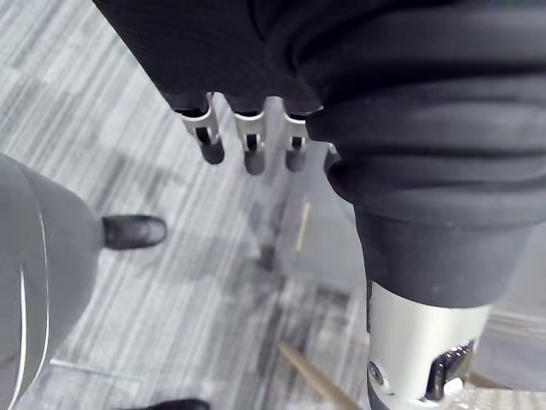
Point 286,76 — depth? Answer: 0.081 metres
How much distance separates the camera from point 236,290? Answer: 0.590 metres
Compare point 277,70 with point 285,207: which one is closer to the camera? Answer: point 277,70
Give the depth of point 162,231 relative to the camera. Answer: 0.549 metres
